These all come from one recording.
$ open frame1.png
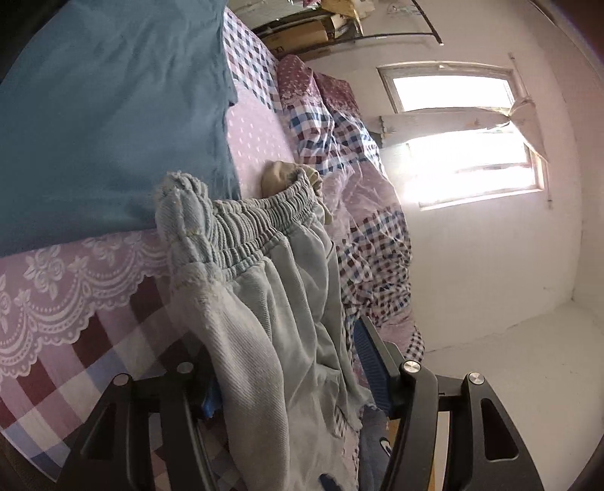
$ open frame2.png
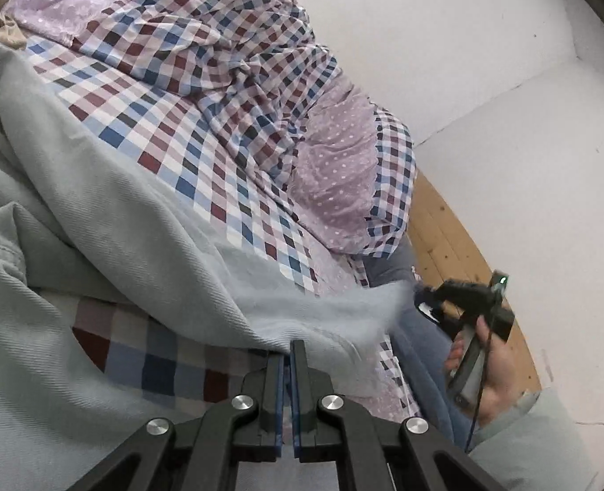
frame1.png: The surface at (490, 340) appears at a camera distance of 138 centimeters.
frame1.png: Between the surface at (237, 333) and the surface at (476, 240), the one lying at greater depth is the surface at (476, 240).
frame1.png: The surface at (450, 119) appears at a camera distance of 91 centimeters.
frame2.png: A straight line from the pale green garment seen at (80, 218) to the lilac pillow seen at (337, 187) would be 60 centimeters long.
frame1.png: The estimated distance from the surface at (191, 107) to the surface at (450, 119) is 140 centimeters.
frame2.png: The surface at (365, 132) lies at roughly 72 centimeters from the camera.
